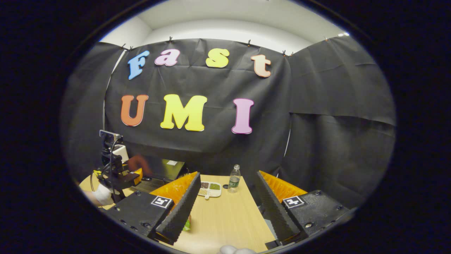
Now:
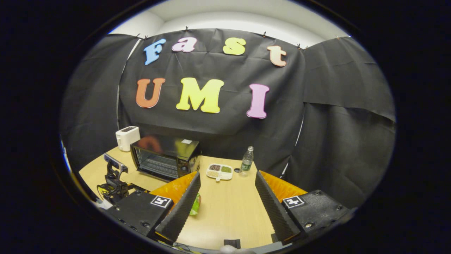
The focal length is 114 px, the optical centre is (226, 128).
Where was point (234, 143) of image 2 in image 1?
[220, 160]
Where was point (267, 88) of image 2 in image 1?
[251, 102]
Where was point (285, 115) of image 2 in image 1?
[272, 128]
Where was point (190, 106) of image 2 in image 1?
[174, 124]
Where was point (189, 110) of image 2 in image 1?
[173, 128]
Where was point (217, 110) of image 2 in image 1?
[202, 128]
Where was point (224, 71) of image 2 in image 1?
[207, 86]
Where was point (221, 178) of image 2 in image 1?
[210, 196]
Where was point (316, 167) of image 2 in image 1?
[306, 176]
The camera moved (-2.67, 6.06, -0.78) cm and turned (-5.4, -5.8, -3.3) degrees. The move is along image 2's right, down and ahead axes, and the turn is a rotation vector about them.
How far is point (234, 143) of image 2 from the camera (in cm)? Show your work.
Match in image 1: (220, 160)
Lens distortion: too large to triangulate
Depth by eye ≈ 88.2 cm
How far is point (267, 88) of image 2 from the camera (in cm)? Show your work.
Match in image 1: (251, 102)
Lens distortion: too large to triangulate
Depth by eye ≈ 77.9 cm
